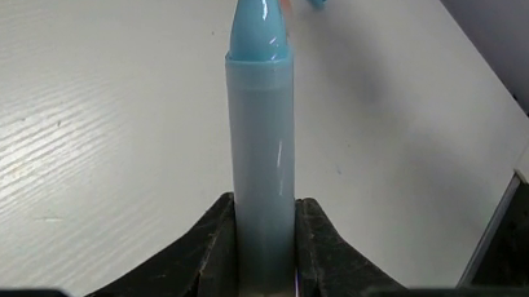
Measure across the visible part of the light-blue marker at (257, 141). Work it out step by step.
Real span ≈ 1.3 cm
Edges: (232, 142), (292, 141)
Span in the image = √((292 − 232)² + (142 − 141)²) = 60 px
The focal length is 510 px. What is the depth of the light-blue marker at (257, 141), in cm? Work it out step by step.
Depth = focal length × real span ÷ span in the image = 510 × 1.3 ÷ 60 = 11.1 cm
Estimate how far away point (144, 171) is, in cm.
30.3
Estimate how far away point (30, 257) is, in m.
0.245
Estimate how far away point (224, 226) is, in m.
0.114
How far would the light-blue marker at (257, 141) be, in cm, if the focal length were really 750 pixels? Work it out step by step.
Depth = focal length × real span ÷ span in the image = 750 × 1.3 ÷ 60 = 16.2 cm
